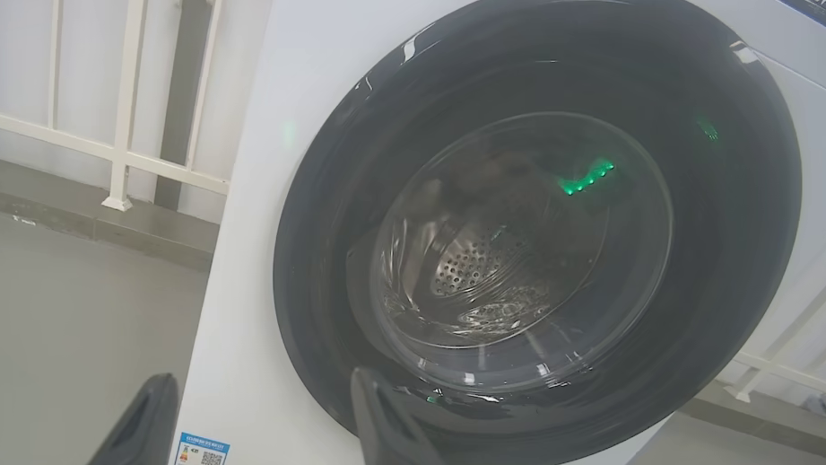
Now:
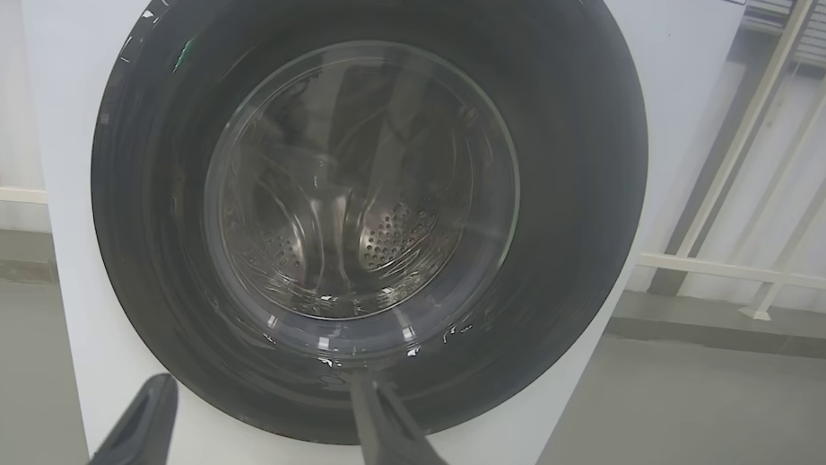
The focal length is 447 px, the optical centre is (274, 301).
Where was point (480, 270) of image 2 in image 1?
[605, 331]
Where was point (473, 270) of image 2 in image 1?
[598, 330]
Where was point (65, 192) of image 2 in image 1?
[252, 181]
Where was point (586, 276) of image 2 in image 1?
[705, 358]
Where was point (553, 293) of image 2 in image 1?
[670, 366]
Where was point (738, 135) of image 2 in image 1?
hidden
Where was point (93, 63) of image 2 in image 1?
[331, 65]
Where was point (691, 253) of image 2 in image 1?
hidden
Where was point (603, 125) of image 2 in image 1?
[766, 234]
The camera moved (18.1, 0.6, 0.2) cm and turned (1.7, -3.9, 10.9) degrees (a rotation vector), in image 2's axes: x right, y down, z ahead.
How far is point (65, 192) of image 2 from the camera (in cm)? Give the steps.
Same point in image 1: (252, 181)
Lens distortion: small
With the camera's turn undone = (252, 181) rotated by (-1.7, 3.9, -10.9) degrees = (261, 199)
Shift in x = 261 - 65 = 196 px
Pixels from centre = 261 - 274 = -13 px
Depth = (focal length * move right - pixels from centre * move ahead) / shift = (447 * 18.1 - (-13) * 0.2) / 196 = (8090.7 - (-2.6)) / 196 = 8093.3 / 196 = 41.3 cm
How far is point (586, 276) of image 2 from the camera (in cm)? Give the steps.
Same point in image 1: (705, 358)
Lens distortion: too large to triangulate
Depth by eye: about 39.4 cm
